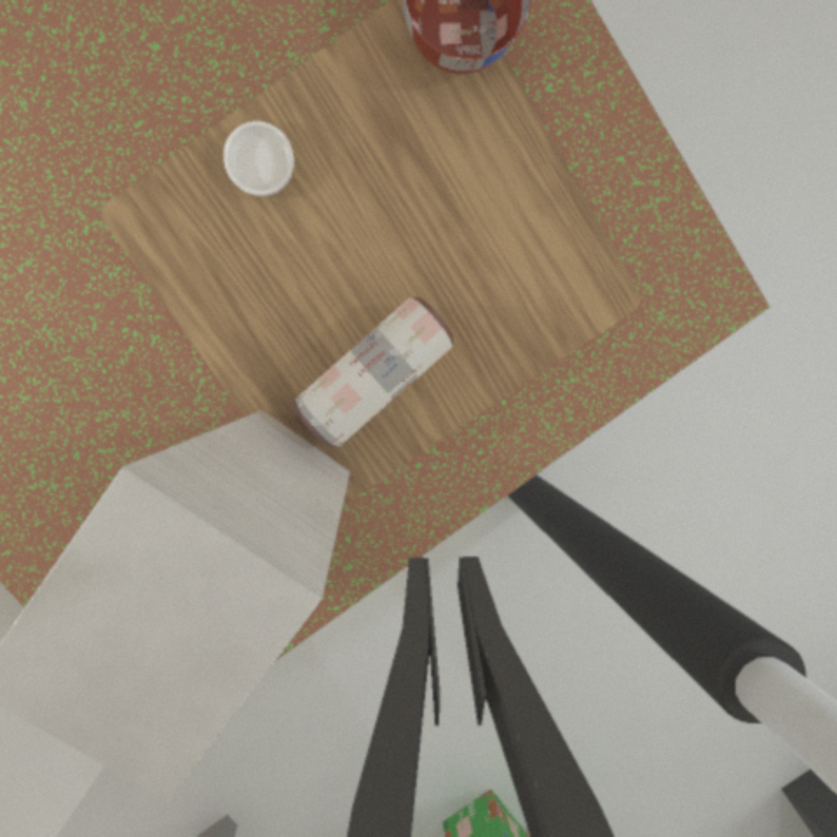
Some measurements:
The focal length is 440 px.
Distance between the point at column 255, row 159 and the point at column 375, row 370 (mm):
204
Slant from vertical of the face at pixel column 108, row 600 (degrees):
90
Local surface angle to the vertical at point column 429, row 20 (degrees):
89
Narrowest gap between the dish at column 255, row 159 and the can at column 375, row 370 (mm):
135
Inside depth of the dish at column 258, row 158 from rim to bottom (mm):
10
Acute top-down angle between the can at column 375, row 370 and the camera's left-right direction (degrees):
41
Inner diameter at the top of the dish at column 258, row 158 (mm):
49
